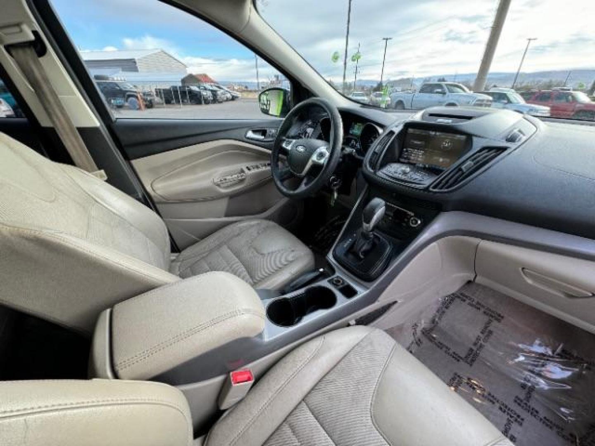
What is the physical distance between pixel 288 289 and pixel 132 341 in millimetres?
598

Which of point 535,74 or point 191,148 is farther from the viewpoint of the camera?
point 191,148

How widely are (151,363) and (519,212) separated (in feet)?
3.16

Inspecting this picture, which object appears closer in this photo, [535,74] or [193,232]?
[535,74]

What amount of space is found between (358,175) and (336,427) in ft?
3.61

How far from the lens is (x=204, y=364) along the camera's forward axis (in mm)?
656

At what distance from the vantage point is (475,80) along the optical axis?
1368 millimetres

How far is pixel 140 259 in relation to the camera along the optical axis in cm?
83

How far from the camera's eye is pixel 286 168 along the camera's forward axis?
1.56m

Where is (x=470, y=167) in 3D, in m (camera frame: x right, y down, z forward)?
(0.54, -0.17, 0.96)

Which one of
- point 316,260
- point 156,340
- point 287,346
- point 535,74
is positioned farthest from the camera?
point 316,260

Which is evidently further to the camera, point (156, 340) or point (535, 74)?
point (535, 74)

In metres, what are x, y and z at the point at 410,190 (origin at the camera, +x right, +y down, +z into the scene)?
(0.38, -0.11, 1.06)

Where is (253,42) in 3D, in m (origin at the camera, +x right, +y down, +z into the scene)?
(-0.20, -0.84, 1.44)

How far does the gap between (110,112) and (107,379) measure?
144 cm

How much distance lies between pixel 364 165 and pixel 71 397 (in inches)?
44.5

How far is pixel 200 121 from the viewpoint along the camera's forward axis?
170 centimetres

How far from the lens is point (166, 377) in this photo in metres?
0.61

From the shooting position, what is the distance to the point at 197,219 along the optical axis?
5.59ft

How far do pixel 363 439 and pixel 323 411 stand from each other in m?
0.10

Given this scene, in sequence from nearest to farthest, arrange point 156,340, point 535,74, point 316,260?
point 156,340 → point 535,74 → point 316,260

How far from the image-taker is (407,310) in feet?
3.95

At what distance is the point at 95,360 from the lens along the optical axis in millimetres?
572
